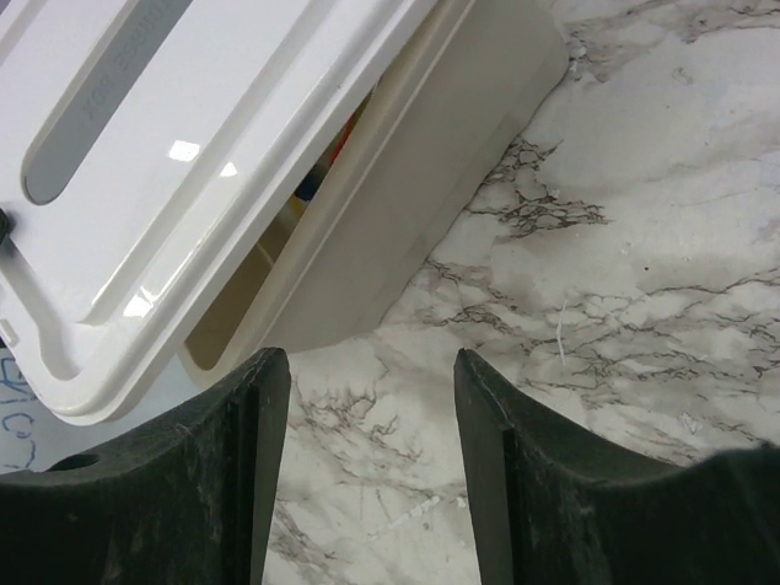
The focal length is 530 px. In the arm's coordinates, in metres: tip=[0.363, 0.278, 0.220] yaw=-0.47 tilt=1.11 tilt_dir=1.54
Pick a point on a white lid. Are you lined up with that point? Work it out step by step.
White lid: pixel (141, 176)
Going straight down, the gripper lands at: (613, 346)
Gap right in the image ≈ -0.120 m
Gap up in the image ≈ 0.075 m
Image right, in the arm's axes = (cos(yaw), sin(yaw)) = (cos(-0.47), sin(-0.47)) = (0.892, -0.453)
Image up, in the arm's axes = (-sin(yaw), cos(yaw)) = (0.453, 0.892)
Move = gap right · image right + gap up · image up = -0.120 · (0.892, -0.453) + 0.075 · (0.453, 0.892) = (-0.073, 0.121) m
Target = tip + move = (0.363, 0.278) + (-0.073, 0.121) = (0.290, 0.399) m
Length of the move = √((-0.073)² + 0.121²) = 0.141 m
Lined up (within 0.02 m)? 0.141 ≥ 0.02, so no
